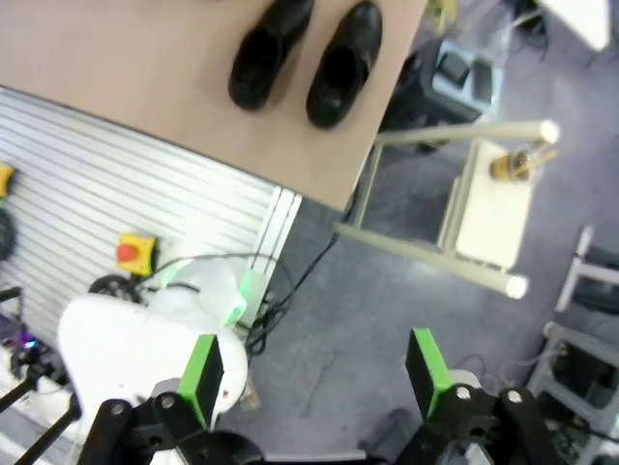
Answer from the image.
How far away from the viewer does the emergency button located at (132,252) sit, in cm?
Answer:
64.8 cm.
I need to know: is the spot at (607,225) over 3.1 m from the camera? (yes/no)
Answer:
No.
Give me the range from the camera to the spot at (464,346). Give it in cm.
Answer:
161.4 cm.
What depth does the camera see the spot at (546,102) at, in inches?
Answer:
59.2 in.
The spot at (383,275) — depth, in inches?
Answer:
60.2 in.
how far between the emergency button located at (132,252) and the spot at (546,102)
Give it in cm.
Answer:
201.4 cm.
